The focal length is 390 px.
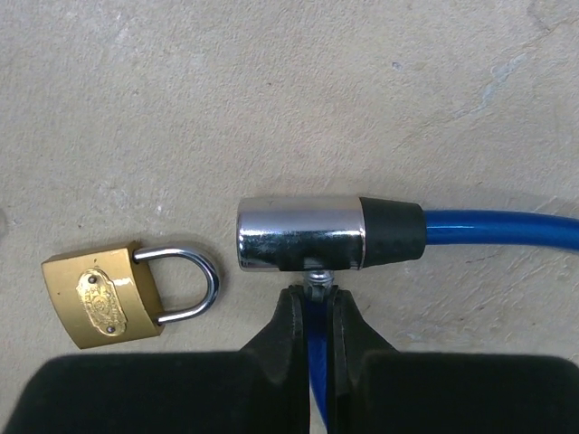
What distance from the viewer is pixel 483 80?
0.128 metres

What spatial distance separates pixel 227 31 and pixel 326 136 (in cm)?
4.5

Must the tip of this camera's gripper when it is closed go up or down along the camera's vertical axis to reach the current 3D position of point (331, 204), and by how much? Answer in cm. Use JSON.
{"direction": "up", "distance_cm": 3.2}

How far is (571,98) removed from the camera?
0.420 ft

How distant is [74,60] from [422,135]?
0.116m

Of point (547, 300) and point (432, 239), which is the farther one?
point (547, 300)

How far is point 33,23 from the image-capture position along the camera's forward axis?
128 millimetres

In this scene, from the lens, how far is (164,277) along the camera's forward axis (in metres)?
0.153

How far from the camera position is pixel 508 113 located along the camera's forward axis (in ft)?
0.428

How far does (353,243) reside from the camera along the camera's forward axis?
120mm

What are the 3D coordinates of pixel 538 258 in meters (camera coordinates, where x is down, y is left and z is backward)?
(0.016, -0.099, -0.147)

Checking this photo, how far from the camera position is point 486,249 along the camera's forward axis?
0.479ft

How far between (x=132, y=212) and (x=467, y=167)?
0.398 feet

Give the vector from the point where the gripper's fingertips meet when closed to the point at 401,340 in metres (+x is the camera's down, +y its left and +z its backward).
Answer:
(0.023, -0.035, -0.012)

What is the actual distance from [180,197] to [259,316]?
55 millimetres

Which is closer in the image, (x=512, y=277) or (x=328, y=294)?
(x=328, y=294)

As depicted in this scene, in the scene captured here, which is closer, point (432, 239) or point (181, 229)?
point (432, 239)

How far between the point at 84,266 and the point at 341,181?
94mm

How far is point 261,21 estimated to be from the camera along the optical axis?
0.125m

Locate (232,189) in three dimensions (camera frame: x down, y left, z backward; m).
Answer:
(-0.010, 0.020, -0.142)

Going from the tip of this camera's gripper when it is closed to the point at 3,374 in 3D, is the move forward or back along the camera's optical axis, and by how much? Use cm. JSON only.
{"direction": "forward", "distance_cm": 2.2}

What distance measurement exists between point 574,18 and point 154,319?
17.8 cm

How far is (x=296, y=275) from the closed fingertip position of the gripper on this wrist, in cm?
1.1

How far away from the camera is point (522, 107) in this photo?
0.130m

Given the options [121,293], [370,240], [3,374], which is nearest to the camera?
[370,240]

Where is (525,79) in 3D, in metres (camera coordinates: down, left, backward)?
(-0.047, -0.080, -0.127)

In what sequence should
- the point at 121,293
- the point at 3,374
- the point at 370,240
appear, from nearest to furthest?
the point at 370,240 → the point at 121,293 → the point at 3,374
